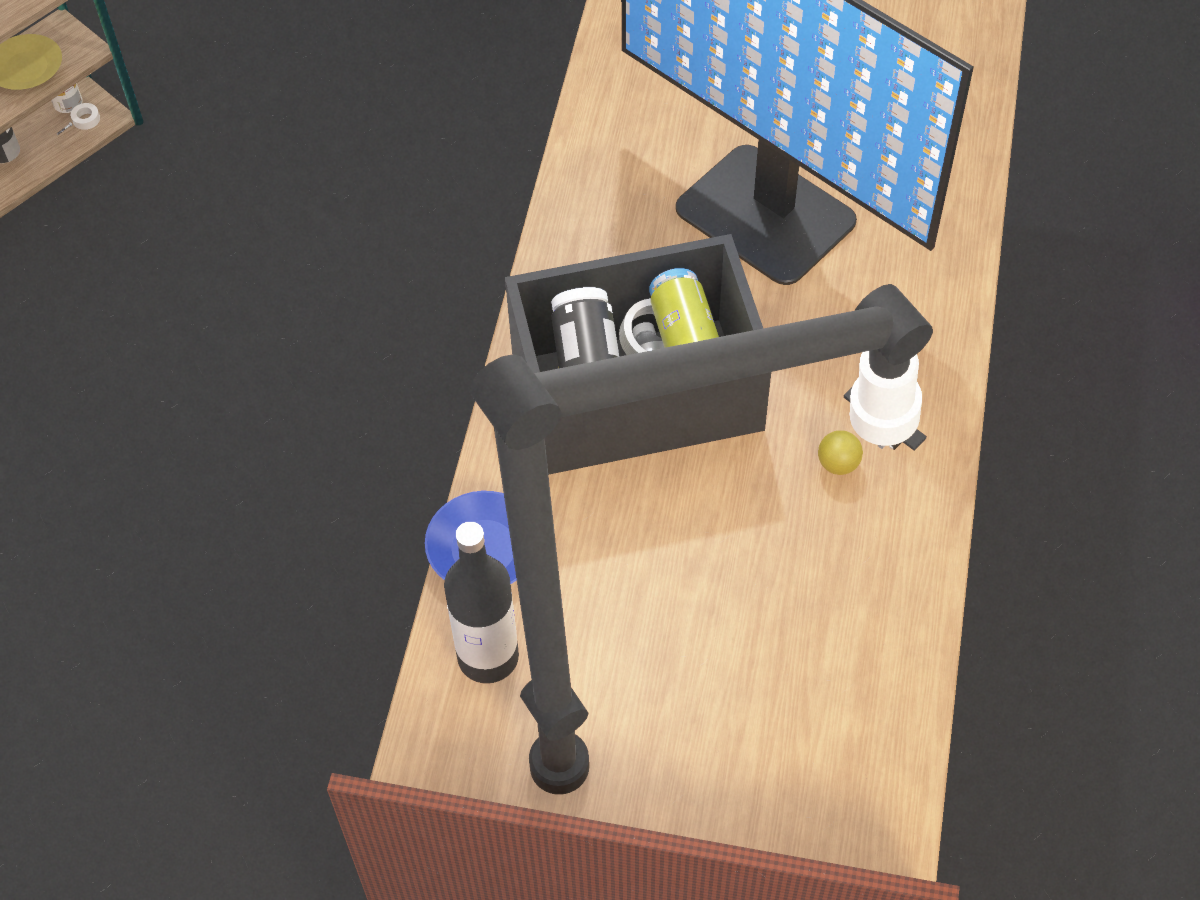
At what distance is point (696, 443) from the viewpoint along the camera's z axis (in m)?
2.441

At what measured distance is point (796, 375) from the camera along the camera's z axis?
8.203 feet

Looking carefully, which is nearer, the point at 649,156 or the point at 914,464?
the point at 914,464

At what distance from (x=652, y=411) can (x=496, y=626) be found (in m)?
0.374

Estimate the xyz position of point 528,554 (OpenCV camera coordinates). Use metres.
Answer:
(-0.066, 0.096, 1.716)

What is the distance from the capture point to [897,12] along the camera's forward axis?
9.379 ft

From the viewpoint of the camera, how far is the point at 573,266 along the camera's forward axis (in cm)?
239.0

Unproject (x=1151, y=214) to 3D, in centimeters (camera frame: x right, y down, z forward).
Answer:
(111.1, -47.5, 374.7)

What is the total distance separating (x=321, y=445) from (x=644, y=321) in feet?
3.757

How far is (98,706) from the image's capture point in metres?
3.205

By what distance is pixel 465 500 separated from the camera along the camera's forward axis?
2.381 metres

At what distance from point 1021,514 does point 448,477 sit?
1050mm

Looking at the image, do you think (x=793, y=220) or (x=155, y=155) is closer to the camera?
(x=793, y=220)

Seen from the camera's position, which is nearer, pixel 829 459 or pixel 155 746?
pixel 829 459

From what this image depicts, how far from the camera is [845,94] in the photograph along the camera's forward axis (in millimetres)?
2331

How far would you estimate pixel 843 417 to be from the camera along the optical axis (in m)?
2.463

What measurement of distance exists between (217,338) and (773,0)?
5.447 feet
